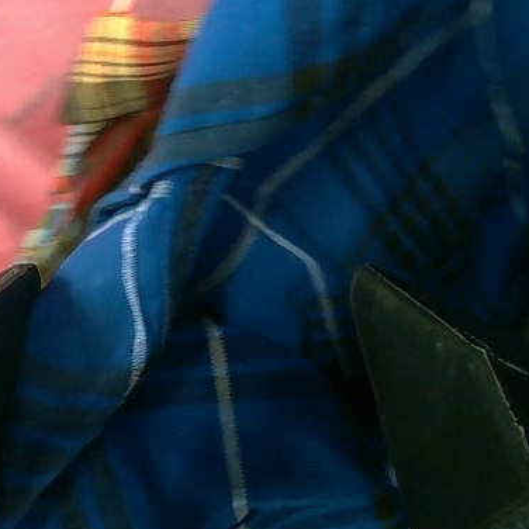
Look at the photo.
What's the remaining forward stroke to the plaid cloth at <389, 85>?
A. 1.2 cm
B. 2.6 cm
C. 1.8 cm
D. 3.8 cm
D. 3.8 cm
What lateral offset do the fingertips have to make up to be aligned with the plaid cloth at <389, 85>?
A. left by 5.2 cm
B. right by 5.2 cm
B. right by 5.2 cm
